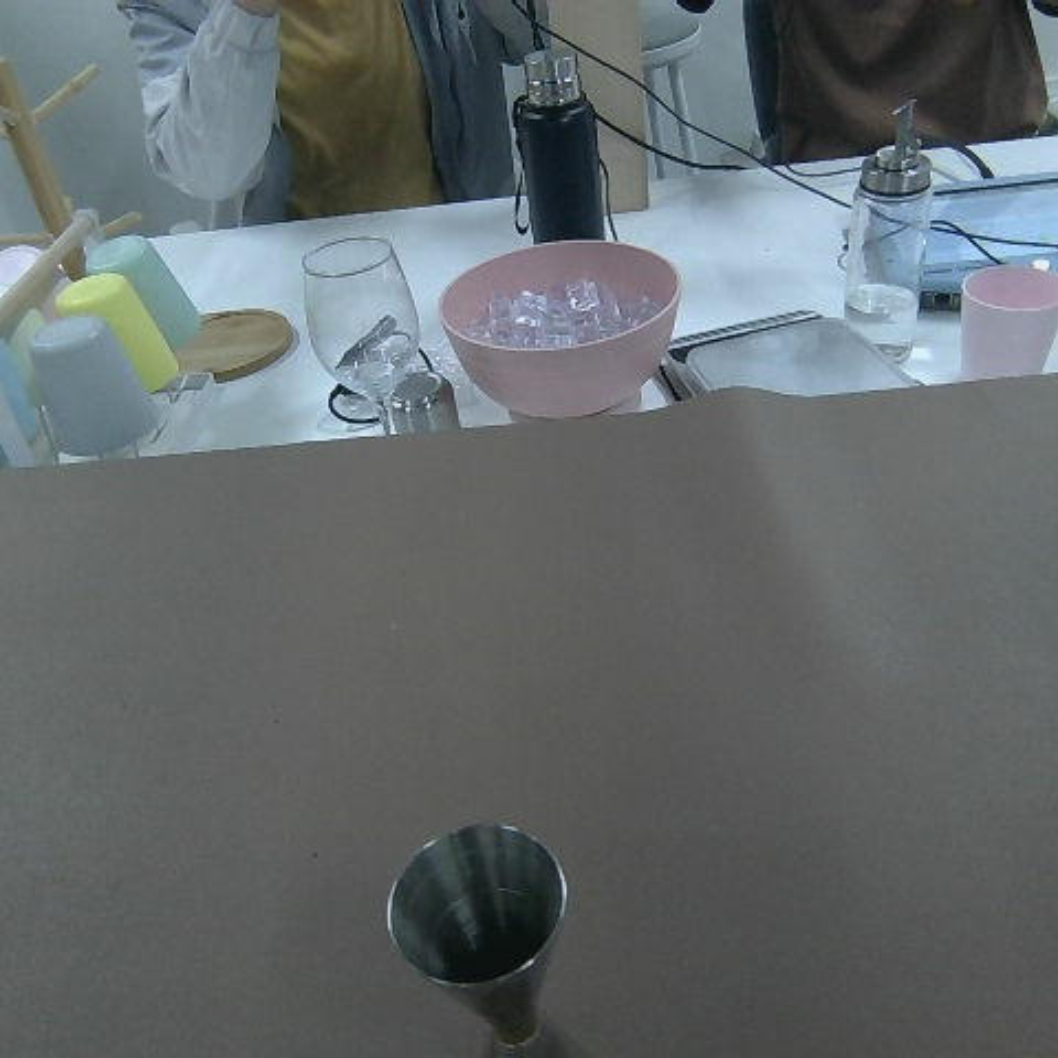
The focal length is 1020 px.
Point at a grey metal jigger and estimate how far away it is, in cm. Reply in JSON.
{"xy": [477, 902], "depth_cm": 29.4}
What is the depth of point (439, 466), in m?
0.634
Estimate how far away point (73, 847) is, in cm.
44.1
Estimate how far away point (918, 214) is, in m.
0.778
